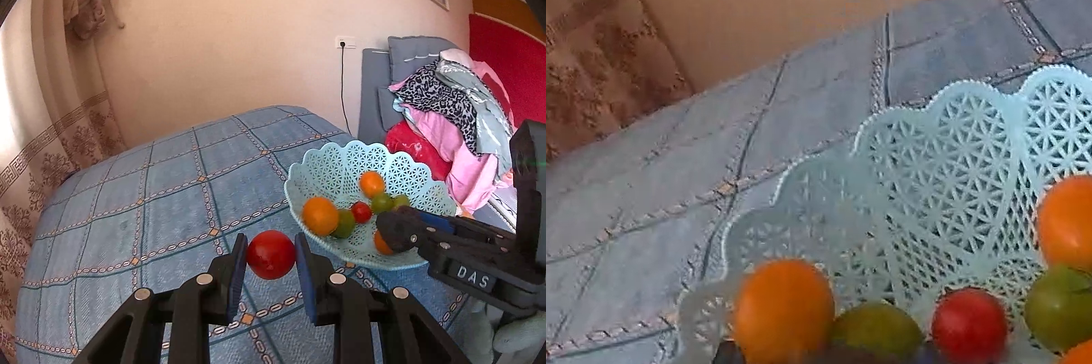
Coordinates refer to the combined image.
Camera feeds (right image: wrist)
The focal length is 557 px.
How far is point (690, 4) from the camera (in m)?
1.236
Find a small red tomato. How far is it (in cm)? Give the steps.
Pixel: (971, 325)
Opposite edges: (932, 318), (1007, 339)
Size in the image = √((1007 - 932)² + (339 - 318)²) = 78 px
Actual size ≈ 2.7 cm
Distance = focal length × actual size / size in the image = 557 × 2.7 / 78 = 19.3 cm
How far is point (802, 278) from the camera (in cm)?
19.3
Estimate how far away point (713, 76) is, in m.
1.349
